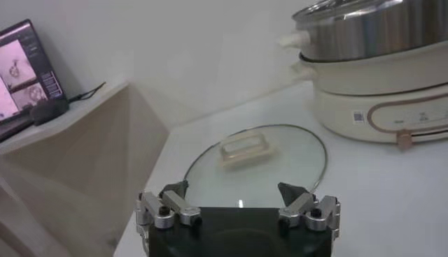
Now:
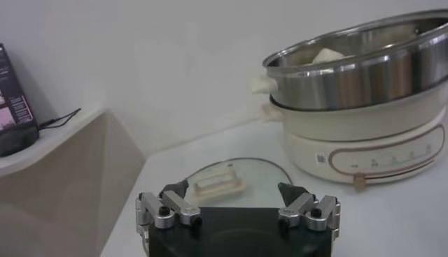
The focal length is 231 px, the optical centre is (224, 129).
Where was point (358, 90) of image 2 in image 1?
[408, 28]
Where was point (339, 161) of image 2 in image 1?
[379, 118]
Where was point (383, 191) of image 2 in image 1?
[432, 149]
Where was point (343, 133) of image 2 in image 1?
[385, 83]
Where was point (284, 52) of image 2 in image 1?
[316, 6]
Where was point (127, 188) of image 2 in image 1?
[153, 161]
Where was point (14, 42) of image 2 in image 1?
[40, 18]
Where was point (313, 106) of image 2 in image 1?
[350, 55]
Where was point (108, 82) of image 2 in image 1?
[130, 55]
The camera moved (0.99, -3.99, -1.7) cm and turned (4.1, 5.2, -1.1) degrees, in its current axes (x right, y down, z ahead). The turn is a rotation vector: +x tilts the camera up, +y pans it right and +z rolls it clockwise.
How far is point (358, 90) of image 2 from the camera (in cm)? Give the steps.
In image 1: (408, 28)
Lens distortion: small
Corrected for the turn = (408, 28) rotated by (-4.1, -5.2, 1.1) degrees = (373, 56)
Shift in y = 56 - 90 = -34 px
Pixels from centre = 56 - 129 = -73 px
Depth = (focal length · move down - pixels from centre · move ahead) / shift = (231 · (-3.99) - (-73) · (-1.7)) / (-34) = (-921.69 - 124.1) / (-34) = -1045.79 / (-34) = 30.8 cm
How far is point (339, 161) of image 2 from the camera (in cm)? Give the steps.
In image 1: (379, 118)
Lens distortion: small
Corrected for the turn = (379, 118) rotated by (-4.1, -5.2, 1.1) degrees = (350, 137)
Shift in y = 137 - 161 = -24 px
Pixels from centre = 137 - 129 = 8 px
Depth = (focal length · move down - pixels from centre · move ahead) / shift = (231 · (-3.99) - 8 · (-1.7)) / (-24) = (-921.69 - (-13.6)) / (-24) = -908.09 / (-24) = 37.8 cm
